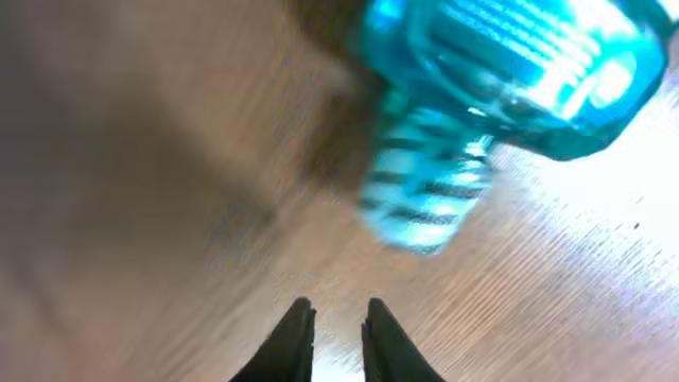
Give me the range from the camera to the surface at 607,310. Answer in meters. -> 0.147 meters
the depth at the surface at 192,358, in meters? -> 0.157 meters
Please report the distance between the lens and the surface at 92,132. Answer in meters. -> 0.117 meters
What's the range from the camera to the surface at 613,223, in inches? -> 5.1 inches
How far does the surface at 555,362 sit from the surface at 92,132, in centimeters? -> 21.5 centimeters
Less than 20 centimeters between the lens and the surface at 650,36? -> yep
